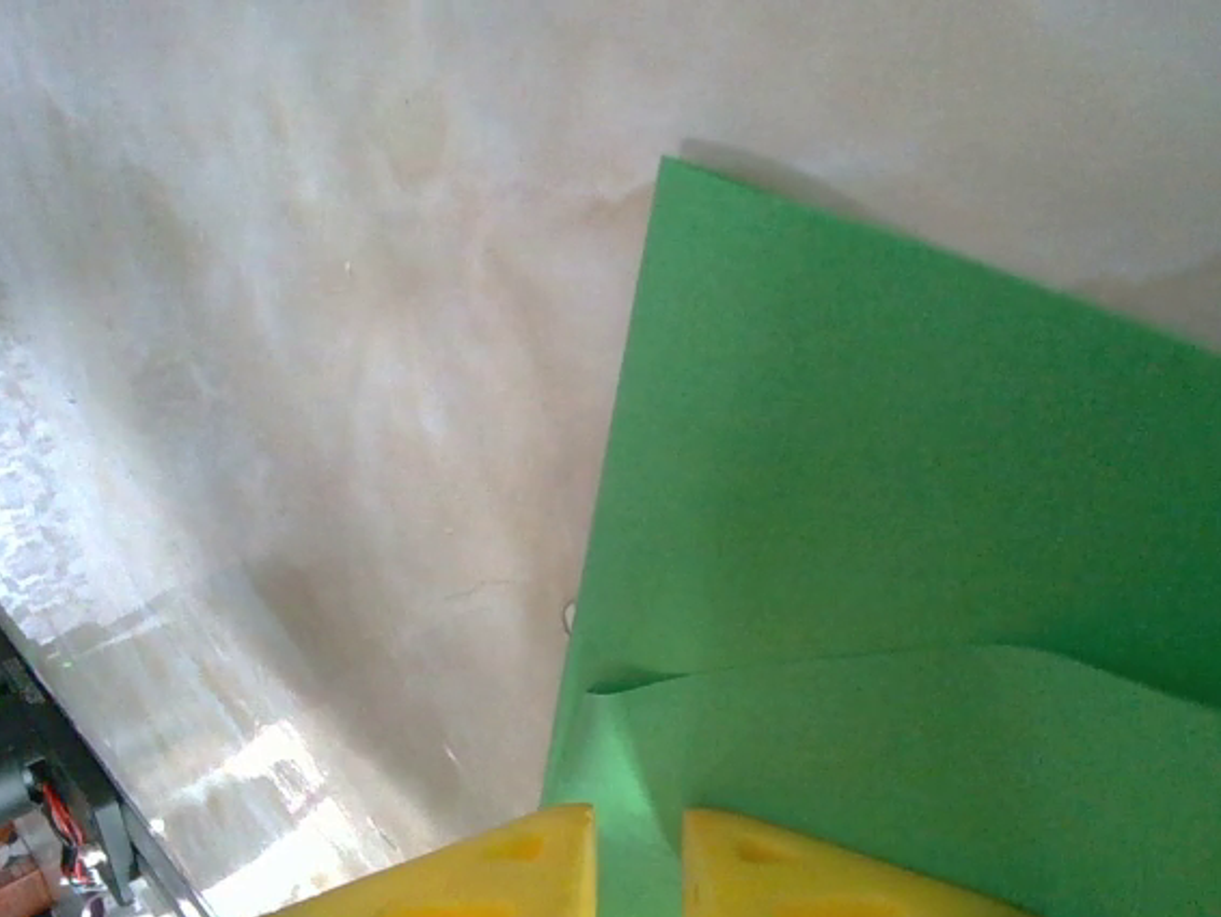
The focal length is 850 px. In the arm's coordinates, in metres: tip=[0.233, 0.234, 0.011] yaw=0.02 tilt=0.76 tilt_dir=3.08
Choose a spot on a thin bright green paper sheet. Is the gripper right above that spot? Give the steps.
Thin bright green paper sheet: at (889, 452)
Where the gripper would land: (655, 846)
Gap right in the image ≈ 0.021 m
Gap up in the image ≈ 0.050 m
Image right, in the arm's axes = (cos(yaw), sin(yaw)) = (cos(0.02), sin(0.02)) = (1.000, 0.020)
Image up, in the arm's axes = (-sin(yaw), cos(yaw)) = (-0.020, 1.000)
Move = gap right · image right + gap up · image up = 0.021 · (1.000, 0.020) + 0.050 · (-0.020, 1.000) = (0.020, 0.050) m
New position = tip + move = (0.233, 0.234) + (0.020, 0.050) = (0.253, 0.284) m
Length of the move = √(0.020² + 0.050²) = 0.054 m
Lined up (within 0.02 m)? 0.054 ≥ 0.02, so no
